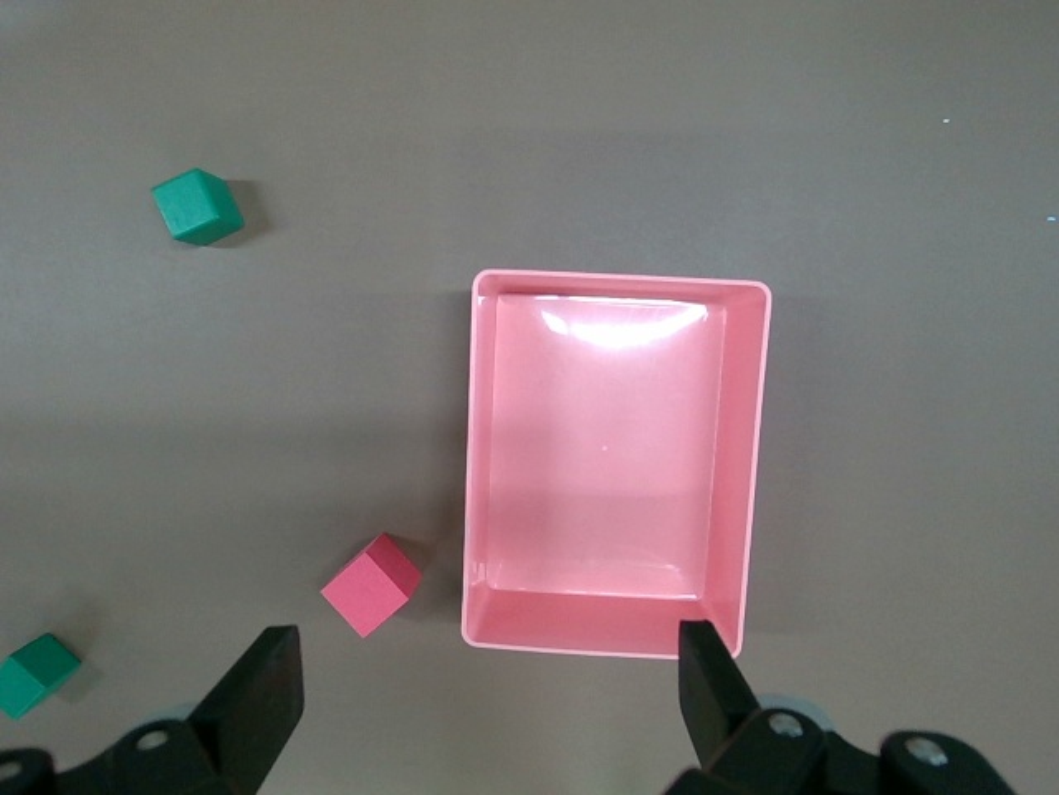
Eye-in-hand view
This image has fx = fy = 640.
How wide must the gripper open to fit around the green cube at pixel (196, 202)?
~6.4 cm.

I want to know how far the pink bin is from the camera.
~61.9 cm.

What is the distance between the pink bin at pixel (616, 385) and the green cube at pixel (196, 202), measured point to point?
~41.7 cm.

